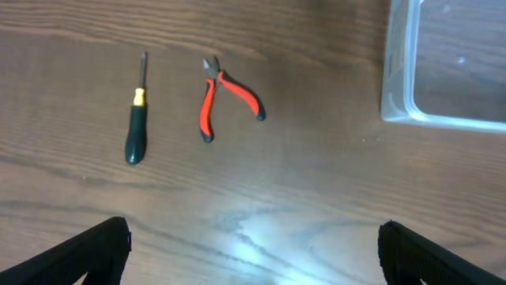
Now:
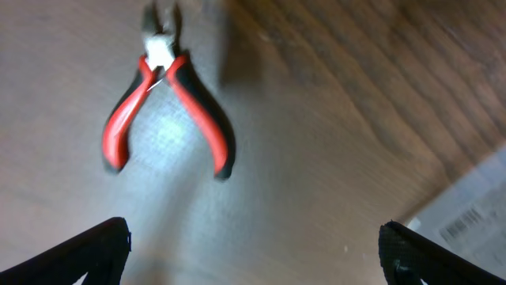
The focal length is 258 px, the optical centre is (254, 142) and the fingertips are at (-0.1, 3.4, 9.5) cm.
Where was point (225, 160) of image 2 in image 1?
[258, 109]
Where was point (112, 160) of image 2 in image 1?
[206, 132]
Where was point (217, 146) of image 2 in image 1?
[250, 99]
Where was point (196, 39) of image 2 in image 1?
[226, 64]
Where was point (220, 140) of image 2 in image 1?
[251, 96]
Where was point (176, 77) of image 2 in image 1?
[222, 77]
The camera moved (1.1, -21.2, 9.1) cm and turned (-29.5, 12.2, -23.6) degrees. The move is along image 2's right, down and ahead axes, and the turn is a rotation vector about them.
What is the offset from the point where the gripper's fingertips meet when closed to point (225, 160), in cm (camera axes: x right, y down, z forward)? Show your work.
Same point in image 1: (258, 109)
Lens distortion: small
Corrected for the turn = (258, 109) rotated by (29.5, -12.2, 23.6) degrees = (246, -56)
Parallax in y = -56 - 160 = -216 px
Pixels from centre = -56 - 142 = -198 px
Depth = (focal length * move down - pixels from centre * move ahead) / parallax = (258 * (-21.2) - (-198) * 9.1) / (-216) = (-5469.6 - (-1801.8)) / (-216) = -3667.8 / (-216) = 17.0 cm
Right of the camera = (x - centre x) * depth / focal length = (225 - 254) * 17.0 / 258 = -1.9 cm
Down from the camera = (y - centre y) * depth / focal length = (160 - 142) * 17.0 / 258 = 1.2 cm
From the fingertips = (right, down, depth) - fingertips = (-1.9, 1.2, 17.0) - (-0.1, 3.4, 9.5) = (-1.8, -2.2, 7.5) cm
Would the fingertips close on that exact spot? no
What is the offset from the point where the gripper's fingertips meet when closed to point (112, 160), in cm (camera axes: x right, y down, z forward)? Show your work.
Same point in image 1: (206, 132)
Lens distortion: small
Corrected for the turn = (206, 132) rotated by (29.5, -12.2, 23.6) degrees = (173, -60)
Parallax in y = -60 - 160 = -220 px
Pixels from centre = -60 - 142 = -202 px
Depth = (focal length * move down - pixels from centre * move ahead) / parallax = (258 * (-21.2) - (-202) * 9.1) / (-220) = (-5469.6 - (-1838.2)) / (-220) = -3631.4 / (-220) = 16.5 cm
Right of the camera = (x - centre x) * depth / focal length = (112 - 254) * 16.5 / 258 = -9.1 cm
Down from the camera = (y - centre y) * depth / focal length = (160 - 142) * 16.5 / 258 = 1.2 cm
From the fingertips = (right, down, depth) - fingertips = (-9.1, 1.2, 16.5) - (-0.1, 3.4, 9.5) = (-9.0, -2.2, 7.0) cm
Would the fingertips close on that exact spot? no
